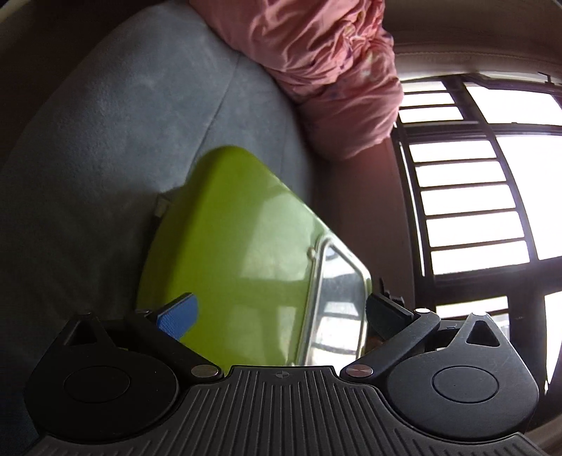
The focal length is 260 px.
Prompt: depth from camera for pixel (186, 95)
[centimetres]
Response: 34.8 centimetres, roughly.

Prompt: How far is pixel (424, 191) to pixel (316, 142)? [centimetres]
Response: Around 46.1 centimetres.

Prompt: For this image, determine the depth of pixel (63, 220). [centimetres]
Response: Estimated at 17.4 centimetres.

Prompt: What margin of depth does pixel (424, 191) have over pixel (416, 296)? [centimetres]
Response: That's about 14.1 centimetres.

Prompt: Depth to pixel (464, 51), please. [centimetres]
Response: Roughly 88.8 centimetres.

Prompt: Give an estimate of the distance between pixel (464, 51) and pixel (416, 296). [centimetres]
Response: Approximately 126.1 centimetres.

